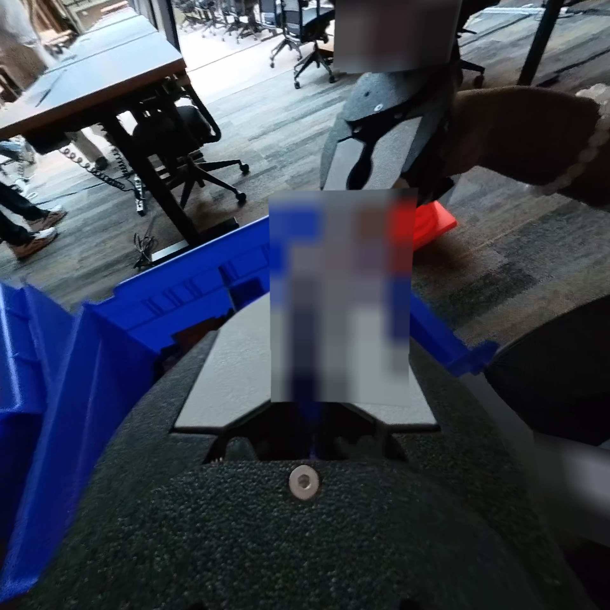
What distance is the spot at pixel [149, 287] from the camera at in cm? Leave out the unit. 27
How far does the spot at pixel [149, 287] sit from the spot at pixel [566, 40] in cm? Leave out the unit. 369
Figure out whether the spot at pixel [537, 402] or the spot at pixel [154, 35] is nearer the camera. spot at pixel [537, 402]
